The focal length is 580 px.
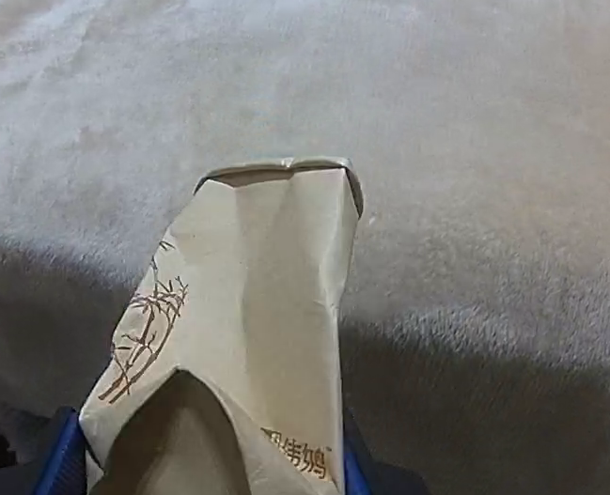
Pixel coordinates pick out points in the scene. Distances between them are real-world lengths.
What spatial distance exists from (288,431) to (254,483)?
1.2 centimetres

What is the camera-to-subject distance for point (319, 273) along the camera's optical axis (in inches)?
4.55

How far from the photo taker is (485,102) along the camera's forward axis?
0.714 feet

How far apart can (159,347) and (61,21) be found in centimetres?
24.6

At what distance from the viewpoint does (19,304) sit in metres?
0.241

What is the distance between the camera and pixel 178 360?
115mm

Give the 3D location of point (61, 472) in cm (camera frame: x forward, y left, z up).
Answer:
(9.1, 4.2, -4.0)

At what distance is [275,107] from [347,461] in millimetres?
160

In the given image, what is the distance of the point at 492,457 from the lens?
0.224 metres

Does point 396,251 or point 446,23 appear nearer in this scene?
point 396,251

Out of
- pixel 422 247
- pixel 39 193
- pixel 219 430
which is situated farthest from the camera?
pixel 39 193

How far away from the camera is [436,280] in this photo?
18.8 centimetres

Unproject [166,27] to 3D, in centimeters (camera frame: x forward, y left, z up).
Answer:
(26.7, 6.5, 11.0)

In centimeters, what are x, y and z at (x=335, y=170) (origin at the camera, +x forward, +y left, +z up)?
(12.9, -0.7, 1.7)

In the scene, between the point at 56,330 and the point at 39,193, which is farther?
the point at 56,330

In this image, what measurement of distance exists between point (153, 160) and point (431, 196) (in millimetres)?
107

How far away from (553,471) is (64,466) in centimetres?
20.5

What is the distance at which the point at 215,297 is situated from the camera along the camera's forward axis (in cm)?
12.6

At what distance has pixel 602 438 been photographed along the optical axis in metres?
0.197

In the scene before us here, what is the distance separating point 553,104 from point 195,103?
0.486 ft

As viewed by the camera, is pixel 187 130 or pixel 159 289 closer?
pixel 159 289

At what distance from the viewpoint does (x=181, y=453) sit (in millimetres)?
102

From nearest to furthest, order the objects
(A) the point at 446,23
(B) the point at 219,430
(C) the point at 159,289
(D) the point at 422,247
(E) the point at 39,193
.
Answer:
1. (B) the point at 219,430
2. (C) the point at 159,289
3. (D) the point at 422,247
4. (E) the point at 39,193
5. (A) the point at 446,23
